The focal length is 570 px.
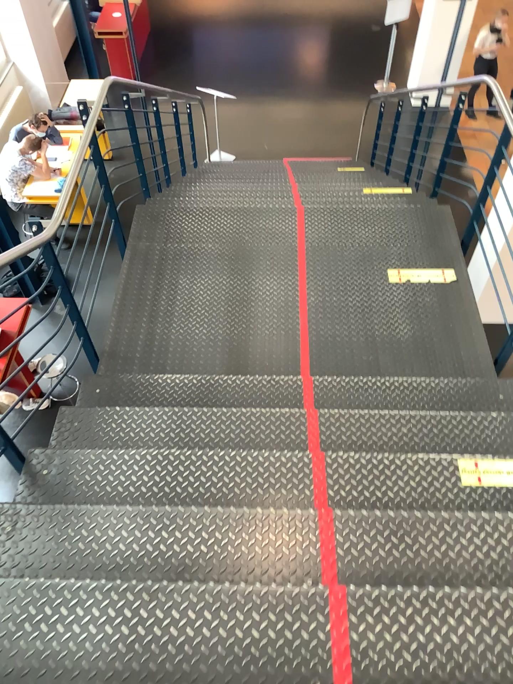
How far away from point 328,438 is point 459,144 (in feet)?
7.93

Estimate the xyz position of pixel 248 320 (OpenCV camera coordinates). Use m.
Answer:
(-0.04, -0.08, 3.30)

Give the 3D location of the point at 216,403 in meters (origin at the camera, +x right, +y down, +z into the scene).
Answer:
(-0.18, 0.32, 2.66)

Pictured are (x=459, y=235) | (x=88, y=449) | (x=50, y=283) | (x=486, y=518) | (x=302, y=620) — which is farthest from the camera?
(x=459, y=235)

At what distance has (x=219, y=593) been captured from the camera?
159 cm

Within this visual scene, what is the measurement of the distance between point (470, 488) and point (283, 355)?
4.22 ft

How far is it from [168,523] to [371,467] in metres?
0.82

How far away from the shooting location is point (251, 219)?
3875 mm

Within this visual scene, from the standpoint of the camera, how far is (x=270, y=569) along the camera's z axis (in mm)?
1744

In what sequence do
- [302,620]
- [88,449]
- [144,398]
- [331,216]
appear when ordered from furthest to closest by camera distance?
1. [331,216]
2. [144,398]
3. [88,449]
4. [302,620]

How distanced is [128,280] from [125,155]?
3.45 ft

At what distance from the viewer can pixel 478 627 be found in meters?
1.51

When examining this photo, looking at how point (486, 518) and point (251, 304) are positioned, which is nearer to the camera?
point (486, 518)

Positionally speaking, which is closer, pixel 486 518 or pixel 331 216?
pixel 486 518

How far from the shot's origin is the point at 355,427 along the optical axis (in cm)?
249

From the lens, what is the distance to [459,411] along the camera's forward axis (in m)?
2.60

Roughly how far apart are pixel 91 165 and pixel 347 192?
216 centimetres

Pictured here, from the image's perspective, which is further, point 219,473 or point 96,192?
point 96,192

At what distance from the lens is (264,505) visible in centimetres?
198

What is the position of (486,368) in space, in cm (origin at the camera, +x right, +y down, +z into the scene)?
(123, 18, 302)

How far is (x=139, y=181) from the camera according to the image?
4418 millimetres

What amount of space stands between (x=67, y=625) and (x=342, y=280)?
2.48 meters

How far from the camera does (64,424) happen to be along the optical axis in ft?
8.21
